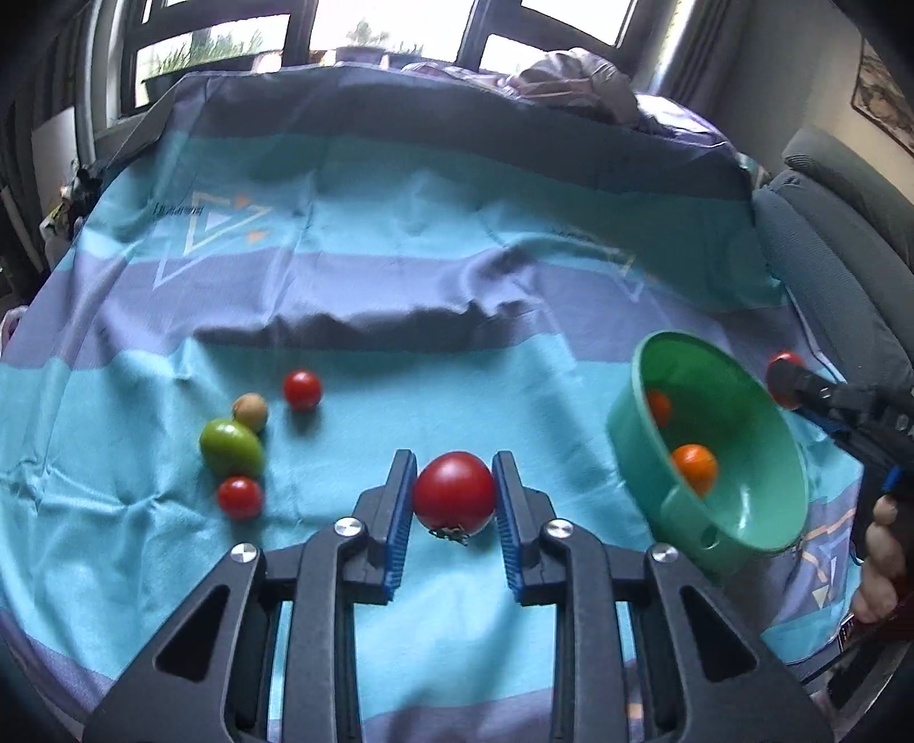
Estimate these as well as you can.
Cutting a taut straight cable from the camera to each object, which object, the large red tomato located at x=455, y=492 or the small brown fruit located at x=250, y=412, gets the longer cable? the small brown fruit
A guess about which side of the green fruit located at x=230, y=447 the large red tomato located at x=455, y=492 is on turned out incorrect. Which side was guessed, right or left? left
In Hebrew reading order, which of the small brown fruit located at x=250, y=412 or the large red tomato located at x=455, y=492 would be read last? the small brown fruit
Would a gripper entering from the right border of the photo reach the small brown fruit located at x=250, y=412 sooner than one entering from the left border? no
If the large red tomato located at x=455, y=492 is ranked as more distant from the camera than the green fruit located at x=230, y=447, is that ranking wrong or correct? wrong
